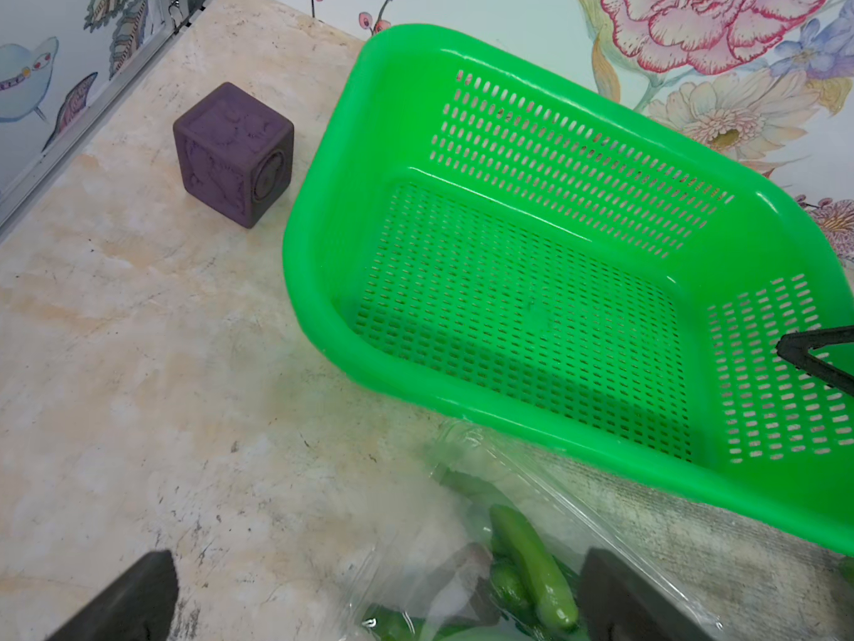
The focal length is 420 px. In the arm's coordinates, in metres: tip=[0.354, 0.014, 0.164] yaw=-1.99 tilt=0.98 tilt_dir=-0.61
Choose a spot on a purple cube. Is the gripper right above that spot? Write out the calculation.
Purple cube: at (234, 154)
Going straight down, the gripper lands at: (305, 576)
Offset right in the picture ≈ -0.068 m
Offset up in the picture ≈ 0.221 m
Picture right, in the arm's axes = (cos(yaw), sin(yaw)) = (cos(-1.99), sin(-1.99)) = (-0.407, -0.913)
Picture up, in the arm's axes = (-sin(yaw), cos(yaw)) = (0.913, -0.407)
Move = offset right · picture right + offset up · picture up = -0.068 · (-0.407, -0.913) + 0.221 · (0.913, -0.407) = (0.229, -0.028) m
Goal = tip + move = (0.354, 0.014) + (0.229, -0.028) = (0.583, -0.014) m
Length of the move = √(0.229² + (-0.028)²) = 0.231 m
Lined up (within 0.02 m)? 0.231 ≥ 0.02, so no
